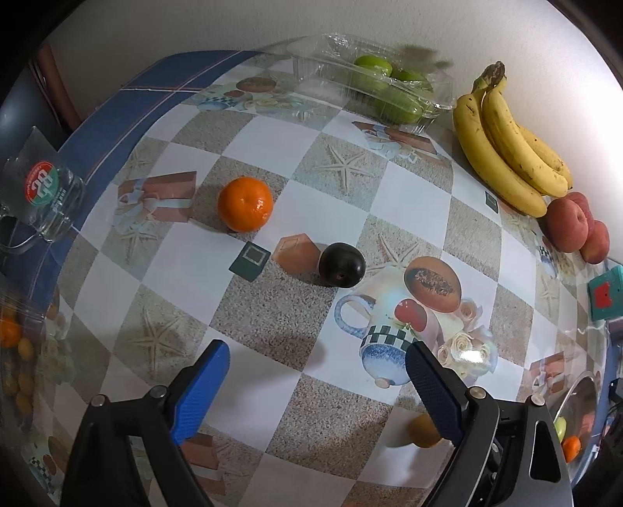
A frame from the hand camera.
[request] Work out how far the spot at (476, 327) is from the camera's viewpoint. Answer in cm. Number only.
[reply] 15.5
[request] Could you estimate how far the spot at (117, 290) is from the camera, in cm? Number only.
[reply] 13.7
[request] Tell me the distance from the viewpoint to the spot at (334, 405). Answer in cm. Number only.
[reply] 13.3
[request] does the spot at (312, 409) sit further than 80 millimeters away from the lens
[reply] yep
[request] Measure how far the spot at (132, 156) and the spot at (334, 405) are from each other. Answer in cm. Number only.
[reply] 28.8
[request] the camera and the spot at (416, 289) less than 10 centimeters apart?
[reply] nope
